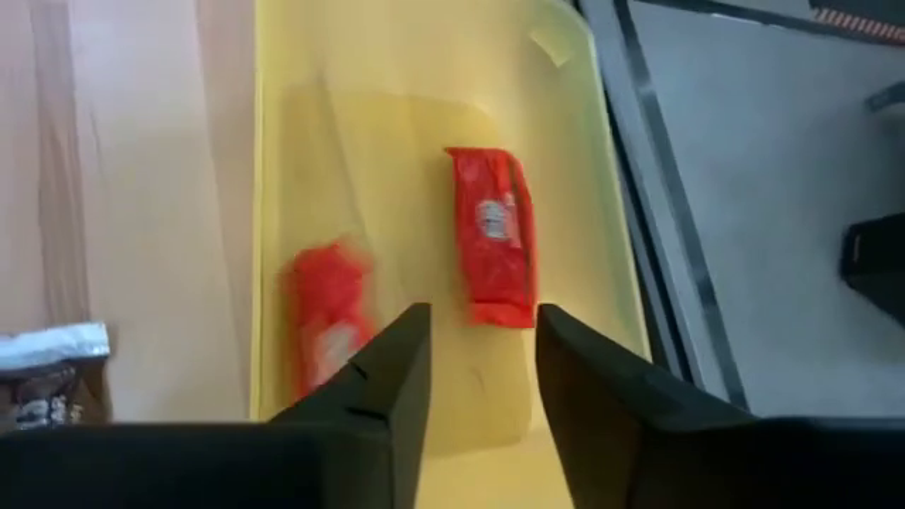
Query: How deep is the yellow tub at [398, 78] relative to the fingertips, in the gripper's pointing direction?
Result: 14.3 centimeters
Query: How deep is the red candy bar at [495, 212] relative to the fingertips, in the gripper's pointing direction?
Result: 9.6 centimeters
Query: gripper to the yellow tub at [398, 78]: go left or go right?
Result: left
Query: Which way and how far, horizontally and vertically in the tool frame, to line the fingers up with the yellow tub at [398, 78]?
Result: left 3.6 centimeters, up 5.6 centimeters
